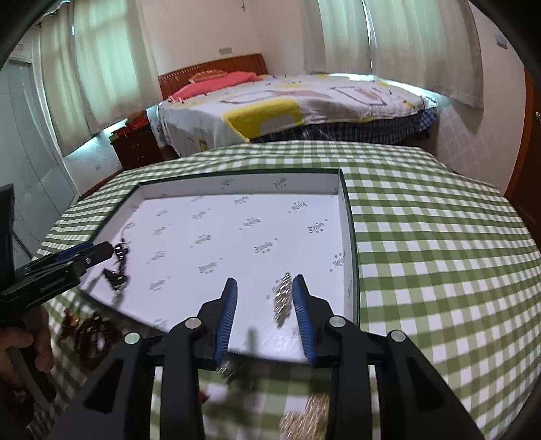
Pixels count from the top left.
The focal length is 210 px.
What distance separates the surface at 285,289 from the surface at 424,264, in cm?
About 14.1 centimetres, straight-line.

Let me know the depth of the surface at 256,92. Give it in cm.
Maybe 72.2 centimetres.

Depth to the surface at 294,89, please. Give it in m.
It's 0.683 metres away.

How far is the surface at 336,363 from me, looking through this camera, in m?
Somewhere near 0.062 metres.

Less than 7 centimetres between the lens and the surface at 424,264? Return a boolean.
false

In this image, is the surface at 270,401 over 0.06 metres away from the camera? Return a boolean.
true

